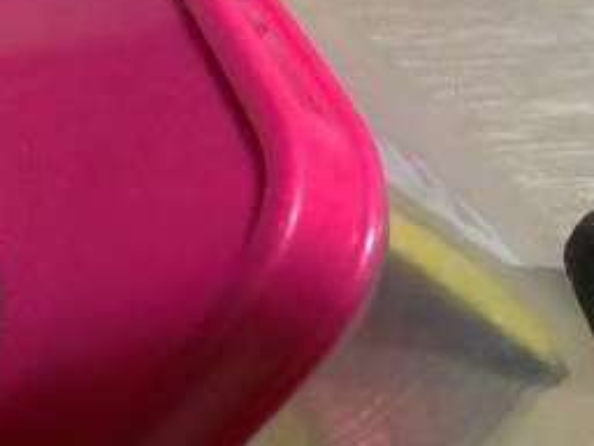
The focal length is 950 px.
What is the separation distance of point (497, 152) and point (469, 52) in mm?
44

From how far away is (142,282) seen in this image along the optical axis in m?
0.087

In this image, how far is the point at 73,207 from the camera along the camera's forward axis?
10.1cm

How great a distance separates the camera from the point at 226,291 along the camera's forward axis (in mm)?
76

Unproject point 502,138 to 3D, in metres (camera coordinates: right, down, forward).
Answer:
(0.046, -0.020, 0.220)

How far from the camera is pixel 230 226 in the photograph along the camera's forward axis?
0.080 meters

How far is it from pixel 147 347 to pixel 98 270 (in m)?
0.014

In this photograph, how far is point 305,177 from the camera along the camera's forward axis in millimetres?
75

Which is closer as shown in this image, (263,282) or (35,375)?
(263,282)

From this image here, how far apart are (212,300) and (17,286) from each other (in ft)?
0.115

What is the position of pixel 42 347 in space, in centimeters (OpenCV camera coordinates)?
(-2.6, 1.3, 9.4)

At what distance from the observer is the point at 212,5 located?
93 millimetres

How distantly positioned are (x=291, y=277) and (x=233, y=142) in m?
0.016

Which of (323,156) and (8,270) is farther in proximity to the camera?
(8,270)

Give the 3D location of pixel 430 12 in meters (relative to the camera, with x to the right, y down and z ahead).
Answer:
(0.037, -0.059, 0.265)

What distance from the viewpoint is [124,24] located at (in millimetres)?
106

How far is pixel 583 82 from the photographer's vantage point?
0.239m

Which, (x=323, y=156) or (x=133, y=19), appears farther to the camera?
(x=133, y=19)

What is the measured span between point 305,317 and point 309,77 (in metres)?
0.024

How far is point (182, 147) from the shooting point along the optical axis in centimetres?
8.9

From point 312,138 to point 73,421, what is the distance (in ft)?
0.112
